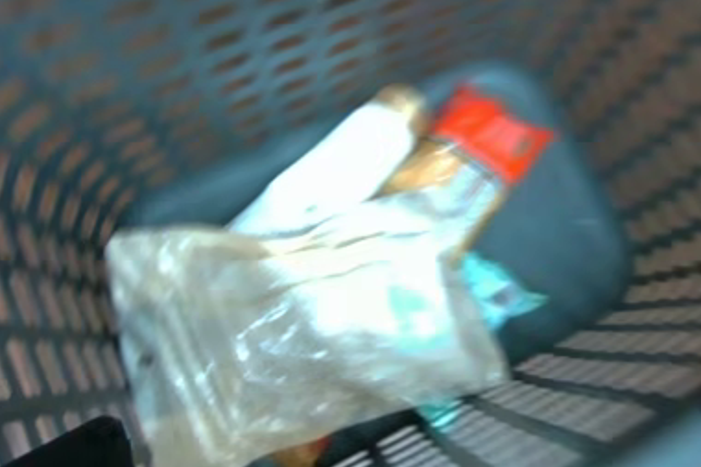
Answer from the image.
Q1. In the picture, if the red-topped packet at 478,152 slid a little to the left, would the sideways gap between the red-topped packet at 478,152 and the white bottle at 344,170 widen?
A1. No.

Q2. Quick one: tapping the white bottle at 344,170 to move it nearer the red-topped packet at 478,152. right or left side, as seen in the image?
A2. Left.

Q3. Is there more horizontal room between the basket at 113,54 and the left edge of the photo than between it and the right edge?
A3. No.

